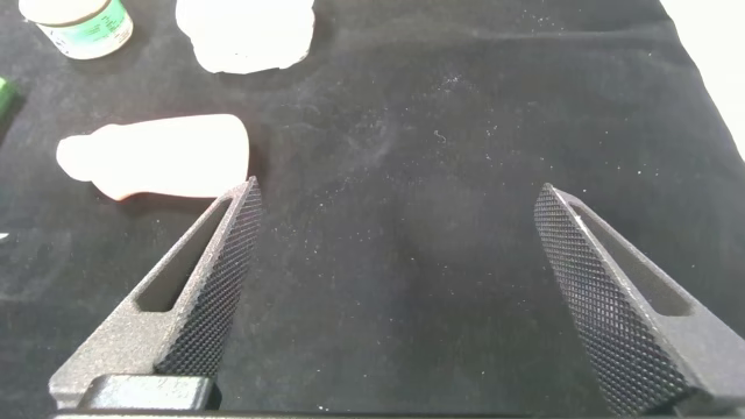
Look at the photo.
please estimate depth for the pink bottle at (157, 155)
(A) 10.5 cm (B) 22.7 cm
B
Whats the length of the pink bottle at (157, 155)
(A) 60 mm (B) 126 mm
B
